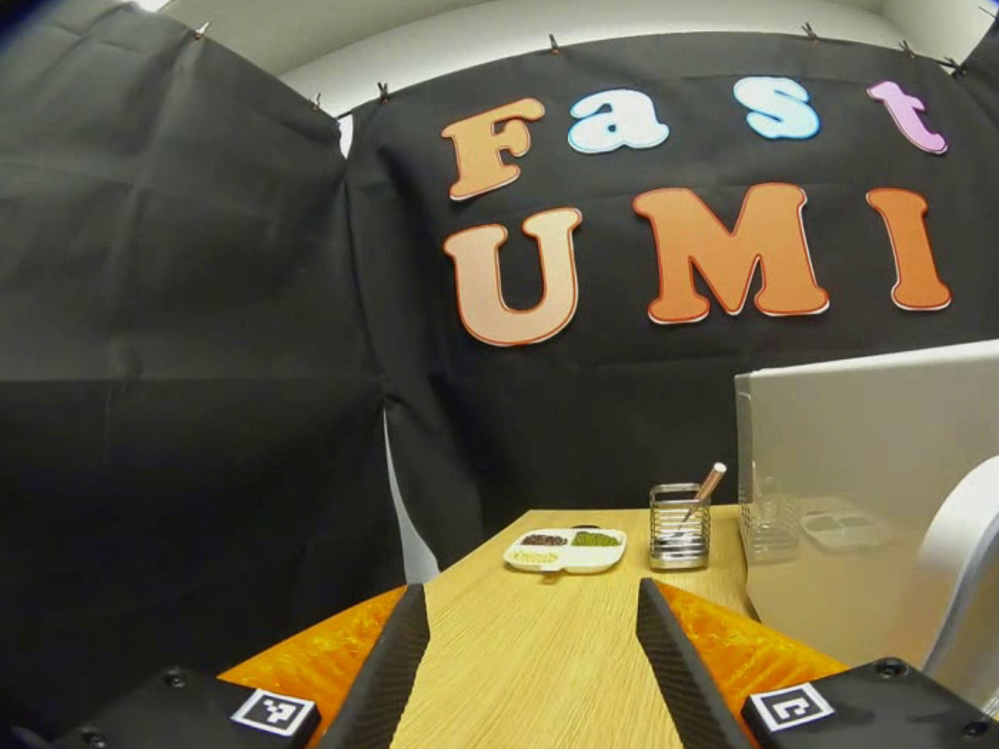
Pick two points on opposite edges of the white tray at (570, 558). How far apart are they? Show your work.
True span ≈ 16.3 cm
Edge pixels: (505, 550), (624, 550)
Span in the image = 624 − 505 = 119 px
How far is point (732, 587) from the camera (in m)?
0.427
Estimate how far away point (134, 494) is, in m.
0.458
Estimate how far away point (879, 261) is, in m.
0.665
